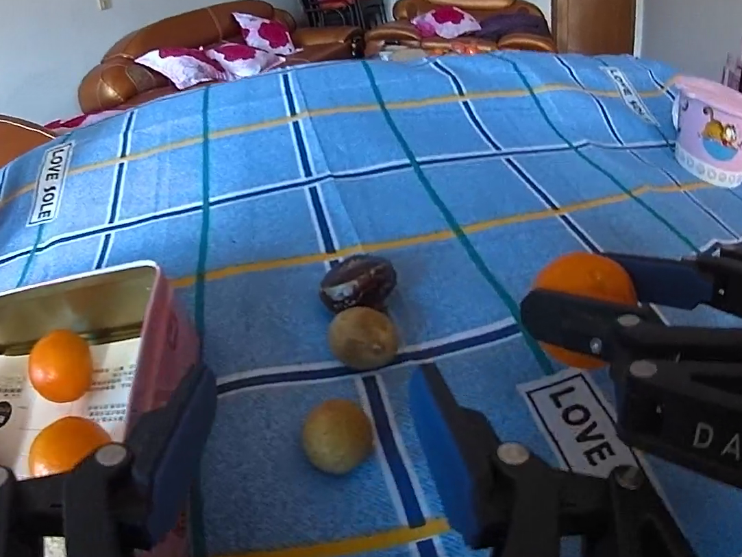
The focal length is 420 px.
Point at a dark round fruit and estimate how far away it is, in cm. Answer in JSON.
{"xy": [363, 278], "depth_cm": 18.4}
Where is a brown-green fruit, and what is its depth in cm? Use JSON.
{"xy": [336, 437], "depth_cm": 13.4}
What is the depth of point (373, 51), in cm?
293.9
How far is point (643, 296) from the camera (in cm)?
12.9
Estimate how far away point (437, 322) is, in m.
0.19
